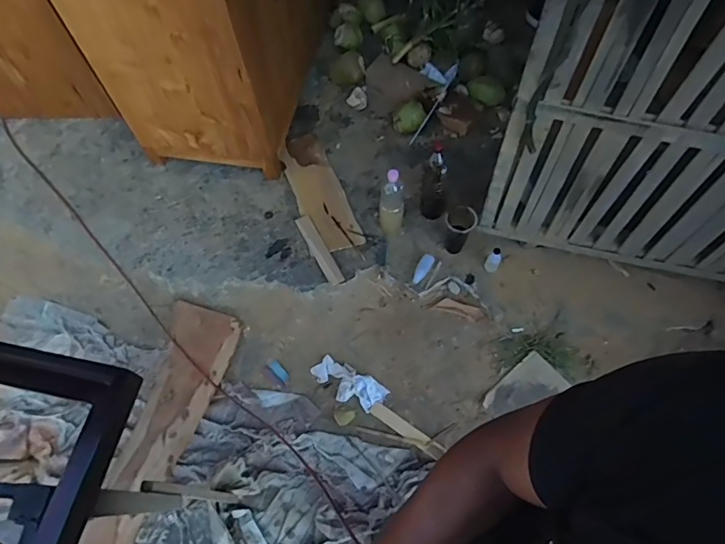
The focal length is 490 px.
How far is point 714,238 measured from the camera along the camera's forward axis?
51.28 inches

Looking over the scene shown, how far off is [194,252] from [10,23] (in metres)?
0.91

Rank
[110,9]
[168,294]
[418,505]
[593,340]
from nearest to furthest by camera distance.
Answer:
[418,505] < [110,9] < [593,340] < [168,294]

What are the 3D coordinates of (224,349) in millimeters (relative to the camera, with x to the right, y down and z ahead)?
(-440, 249, 1548)

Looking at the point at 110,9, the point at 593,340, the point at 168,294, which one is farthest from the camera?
the point at 168,294

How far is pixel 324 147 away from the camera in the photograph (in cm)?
182.3

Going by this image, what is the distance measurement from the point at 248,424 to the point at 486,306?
2.672ft

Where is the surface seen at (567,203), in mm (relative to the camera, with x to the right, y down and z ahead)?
(564, -186, 1365)

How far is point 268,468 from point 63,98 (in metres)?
1.54

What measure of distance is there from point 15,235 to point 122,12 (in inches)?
36.31

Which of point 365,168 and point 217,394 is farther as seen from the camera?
point 365,168

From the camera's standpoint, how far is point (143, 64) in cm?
143.1

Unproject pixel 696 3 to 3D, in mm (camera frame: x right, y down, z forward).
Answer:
(588, -470, 892)

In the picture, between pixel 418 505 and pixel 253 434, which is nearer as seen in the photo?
pixel 418 505

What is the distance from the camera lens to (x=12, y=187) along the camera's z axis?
1809 millimetres

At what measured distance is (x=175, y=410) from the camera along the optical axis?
4.784ft

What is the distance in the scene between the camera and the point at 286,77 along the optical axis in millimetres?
1720

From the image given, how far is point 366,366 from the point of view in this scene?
1.53 metres

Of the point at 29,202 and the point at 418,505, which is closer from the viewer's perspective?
the point at 418,505

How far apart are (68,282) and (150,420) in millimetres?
595

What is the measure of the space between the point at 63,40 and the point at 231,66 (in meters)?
0.71

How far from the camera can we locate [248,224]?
1.67m

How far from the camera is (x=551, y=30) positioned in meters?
0.98
